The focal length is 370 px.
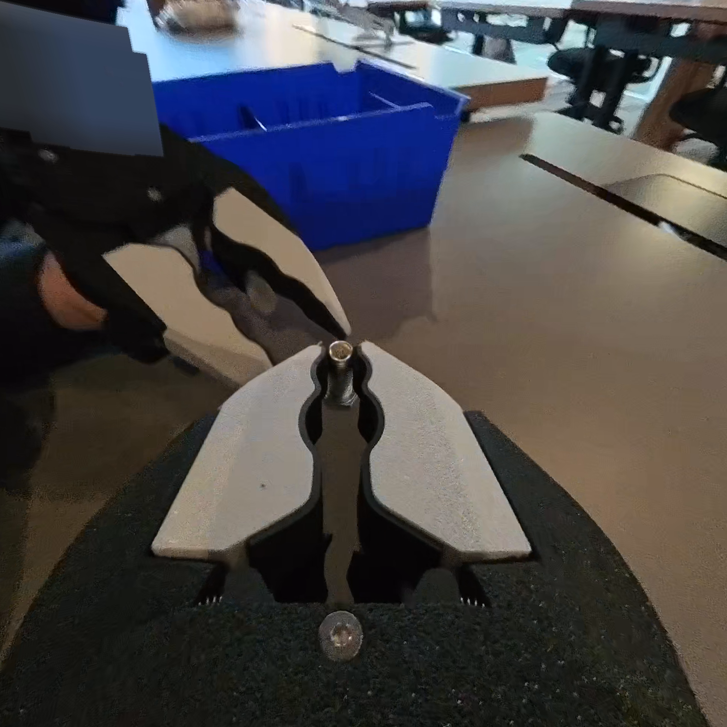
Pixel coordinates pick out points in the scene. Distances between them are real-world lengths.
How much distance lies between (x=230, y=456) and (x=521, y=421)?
0.18m

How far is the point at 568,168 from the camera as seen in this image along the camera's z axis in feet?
1.58

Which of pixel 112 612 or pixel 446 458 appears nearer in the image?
pixel 112 612

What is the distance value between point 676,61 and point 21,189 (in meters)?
3.09

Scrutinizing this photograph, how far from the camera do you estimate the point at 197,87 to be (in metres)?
0.38

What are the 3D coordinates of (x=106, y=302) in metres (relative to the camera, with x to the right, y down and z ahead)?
(-0.107, -0.024, 0.147)

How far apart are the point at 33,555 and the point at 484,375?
253 mm

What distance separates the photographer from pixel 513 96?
2.060ft

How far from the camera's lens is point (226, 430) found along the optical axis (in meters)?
0.09

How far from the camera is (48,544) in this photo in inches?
6.22

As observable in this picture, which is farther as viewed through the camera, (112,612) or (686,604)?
(686,604)

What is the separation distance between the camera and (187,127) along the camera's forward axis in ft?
1.29

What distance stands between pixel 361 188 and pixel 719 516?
30.3 cm

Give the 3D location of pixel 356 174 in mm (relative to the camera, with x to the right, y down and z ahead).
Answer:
(-8, -148, 303)

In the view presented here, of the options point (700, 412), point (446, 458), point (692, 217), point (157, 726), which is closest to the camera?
point (157, 726)

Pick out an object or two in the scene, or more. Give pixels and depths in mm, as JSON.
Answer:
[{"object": "blue divided bin", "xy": [329, 153], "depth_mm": 280}, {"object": "bolt", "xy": [339, 368], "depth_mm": 137}]

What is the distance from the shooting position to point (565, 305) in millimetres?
291

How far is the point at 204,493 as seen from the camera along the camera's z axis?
6.9cm
